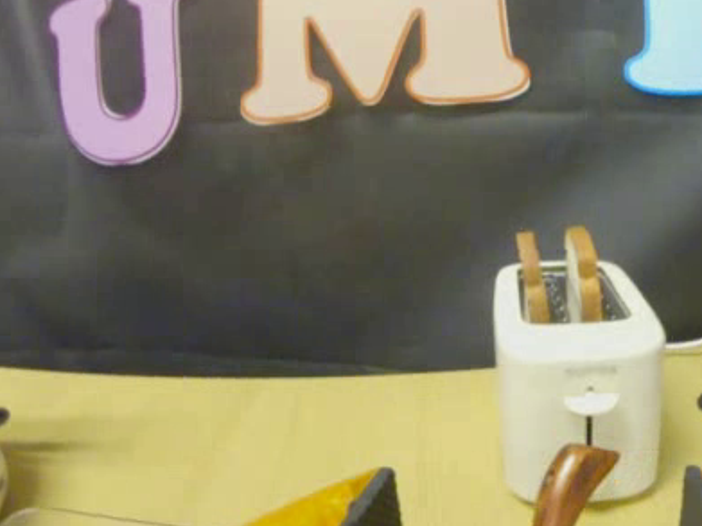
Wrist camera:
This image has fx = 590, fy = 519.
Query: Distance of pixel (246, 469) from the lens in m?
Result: 0.509
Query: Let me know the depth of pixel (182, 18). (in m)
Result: 0.720
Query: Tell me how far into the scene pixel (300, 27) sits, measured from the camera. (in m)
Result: 0.684
